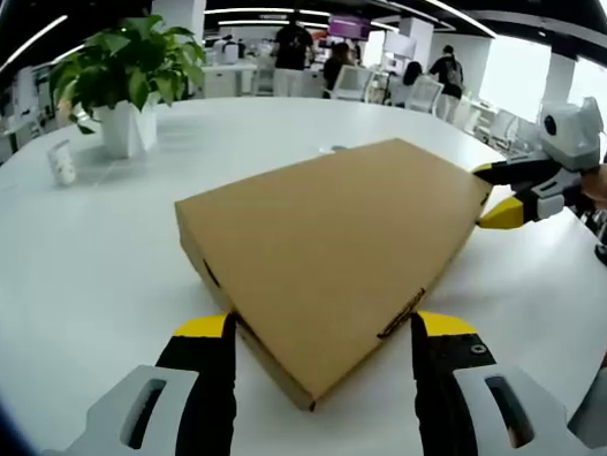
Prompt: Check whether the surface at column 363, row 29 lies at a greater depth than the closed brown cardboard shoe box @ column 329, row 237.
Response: Yep.

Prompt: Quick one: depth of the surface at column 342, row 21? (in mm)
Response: 2345

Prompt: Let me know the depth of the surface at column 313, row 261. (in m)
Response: 0.126

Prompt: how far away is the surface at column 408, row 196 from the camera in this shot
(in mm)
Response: 179

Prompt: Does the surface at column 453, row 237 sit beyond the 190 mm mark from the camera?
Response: Nope.

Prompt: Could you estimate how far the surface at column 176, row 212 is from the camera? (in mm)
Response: 159

